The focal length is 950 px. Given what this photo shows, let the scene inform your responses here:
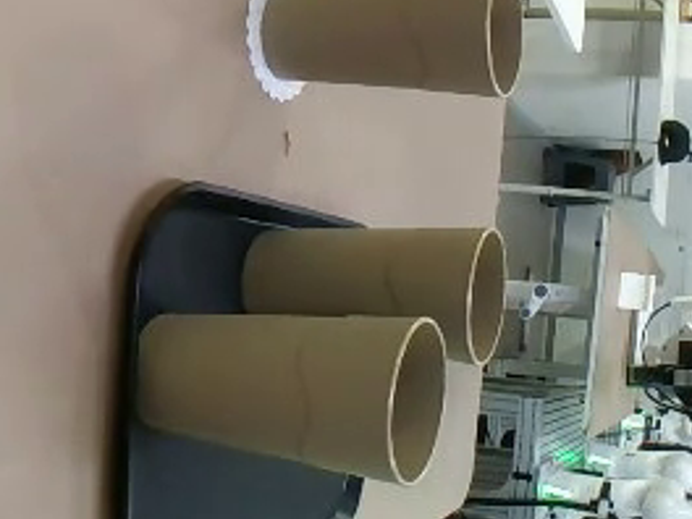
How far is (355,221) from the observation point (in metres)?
0.837

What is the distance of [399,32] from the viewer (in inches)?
23.43

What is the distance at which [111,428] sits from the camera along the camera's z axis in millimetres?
511

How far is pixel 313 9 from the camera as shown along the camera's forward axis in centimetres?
62.6

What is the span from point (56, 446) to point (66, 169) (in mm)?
139

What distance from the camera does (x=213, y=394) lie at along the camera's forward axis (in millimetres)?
481

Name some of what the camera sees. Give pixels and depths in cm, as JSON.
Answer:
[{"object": "coaster", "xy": [260, 27], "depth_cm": 64.5}]

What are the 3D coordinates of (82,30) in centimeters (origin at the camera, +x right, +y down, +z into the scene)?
(-13.3, -11.8, 46.3)

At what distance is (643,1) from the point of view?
13.584 ft

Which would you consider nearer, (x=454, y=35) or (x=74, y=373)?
(x=74, y=373)

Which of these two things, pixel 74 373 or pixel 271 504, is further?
pixel 271 504

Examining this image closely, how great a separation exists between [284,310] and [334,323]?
4.94 inches

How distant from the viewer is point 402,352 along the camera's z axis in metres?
0.446

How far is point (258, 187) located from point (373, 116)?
229mm

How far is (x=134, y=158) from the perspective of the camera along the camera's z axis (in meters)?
0.520

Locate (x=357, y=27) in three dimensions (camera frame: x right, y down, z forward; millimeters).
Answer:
(5, -151, 609)

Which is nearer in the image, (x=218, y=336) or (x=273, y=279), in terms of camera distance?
(x=218, y=336)

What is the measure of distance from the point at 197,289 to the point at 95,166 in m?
0.113
